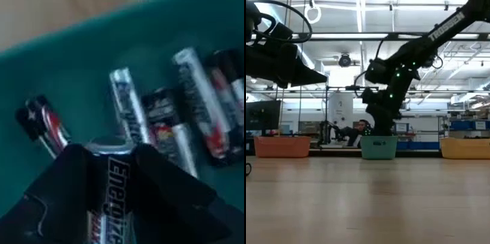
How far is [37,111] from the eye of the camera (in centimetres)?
14.5

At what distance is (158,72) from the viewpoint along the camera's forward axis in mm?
160

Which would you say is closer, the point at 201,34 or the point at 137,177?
the point at 137,177

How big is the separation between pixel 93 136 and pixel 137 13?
0.170 ft

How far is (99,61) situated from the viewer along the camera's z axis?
0.154m

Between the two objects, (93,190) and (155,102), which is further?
(155,102)

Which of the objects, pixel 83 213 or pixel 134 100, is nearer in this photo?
pixel 83 213

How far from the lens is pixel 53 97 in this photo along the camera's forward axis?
0.505 feet

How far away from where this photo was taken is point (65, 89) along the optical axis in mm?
155

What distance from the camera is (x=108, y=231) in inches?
3.80

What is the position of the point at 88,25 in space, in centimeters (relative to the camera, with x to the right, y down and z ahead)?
(-1.2, -3.3, 13.3)

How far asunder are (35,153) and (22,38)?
0.048 m

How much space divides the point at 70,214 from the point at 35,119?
8.3 centimetres

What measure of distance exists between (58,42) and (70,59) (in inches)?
0.50

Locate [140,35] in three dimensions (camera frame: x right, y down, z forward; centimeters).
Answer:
(0.6, -3.3, 14.8)

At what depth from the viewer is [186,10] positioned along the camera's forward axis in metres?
0.142

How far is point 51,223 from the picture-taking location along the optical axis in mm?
63

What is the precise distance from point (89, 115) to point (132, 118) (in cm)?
1.8

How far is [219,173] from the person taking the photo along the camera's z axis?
0.540ft

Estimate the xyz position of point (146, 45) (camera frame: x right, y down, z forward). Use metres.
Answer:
(0.009, -0.030, 0.155)
